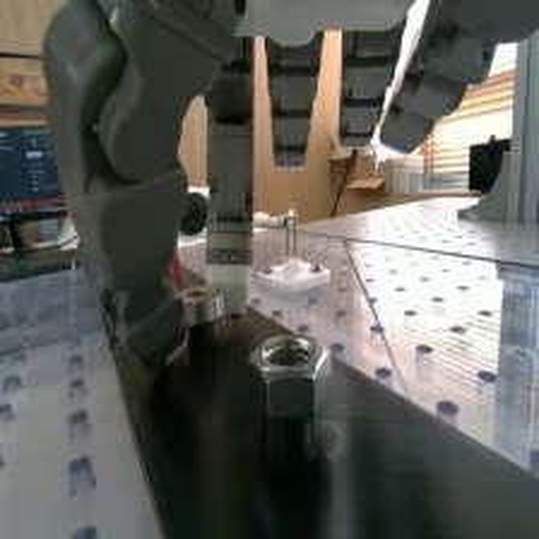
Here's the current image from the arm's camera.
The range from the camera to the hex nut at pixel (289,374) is 7.6 centimetres.
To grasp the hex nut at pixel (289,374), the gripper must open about 1.9 centimetres.
